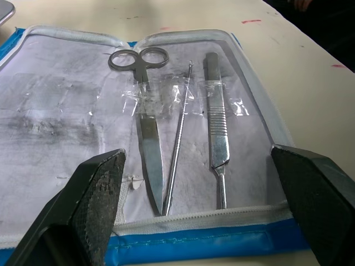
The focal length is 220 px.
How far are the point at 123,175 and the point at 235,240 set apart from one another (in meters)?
0.053

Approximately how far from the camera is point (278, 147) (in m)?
0.094

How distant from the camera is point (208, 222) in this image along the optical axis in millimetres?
76

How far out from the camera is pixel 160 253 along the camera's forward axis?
0.250ft

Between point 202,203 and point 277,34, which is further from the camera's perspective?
point 277,34

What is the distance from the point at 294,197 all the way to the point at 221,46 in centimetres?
11.7

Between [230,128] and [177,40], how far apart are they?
0.299 feet

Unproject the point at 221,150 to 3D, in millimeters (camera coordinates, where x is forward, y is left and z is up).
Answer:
(103, -20, -9)

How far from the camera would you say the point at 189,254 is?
0.076m

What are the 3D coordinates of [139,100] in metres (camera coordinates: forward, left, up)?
(0.126, 0.023, 0.018)

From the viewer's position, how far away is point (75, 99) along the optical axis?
0.391 feet

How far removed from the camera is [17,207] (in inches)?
3.33

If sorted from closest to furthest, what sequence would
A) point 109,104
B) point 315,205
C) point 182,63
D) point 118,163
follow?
point 315,205, point 118,163, point 109,104, point 182,63

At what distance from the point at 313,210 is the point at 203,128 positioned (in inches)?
2.31

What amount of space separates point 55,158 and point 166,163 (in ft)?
0.175

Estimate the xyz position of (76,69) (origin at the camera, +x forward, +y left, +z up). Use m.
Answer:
(0.139, 0.067, 0.040)

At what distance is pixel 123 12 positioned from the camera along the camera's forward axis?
0.227 metres

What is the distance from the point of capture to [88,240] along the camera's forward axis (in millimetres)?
60

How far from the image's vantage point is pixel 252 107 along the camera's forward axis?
118mm

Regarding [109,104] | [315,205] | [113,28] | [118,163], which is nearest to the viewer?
[315,205]

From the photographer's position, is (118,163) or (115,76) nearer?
(118,163)

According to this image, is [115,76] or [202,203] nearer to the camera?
[202,203]

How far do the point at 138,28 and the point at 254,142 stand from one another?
156mm
